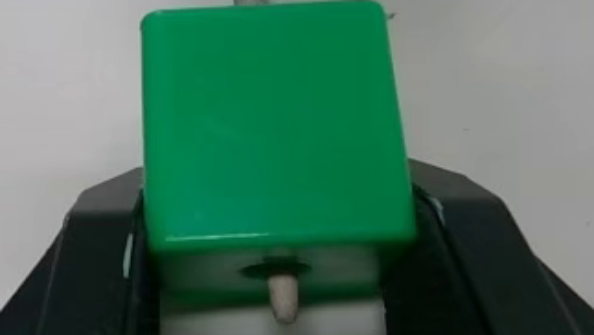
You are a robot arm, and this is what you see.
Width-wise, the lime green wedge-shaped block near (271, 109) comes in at 3 centimeters.
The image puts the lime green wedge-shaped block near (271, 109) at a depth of 8 centimeters.
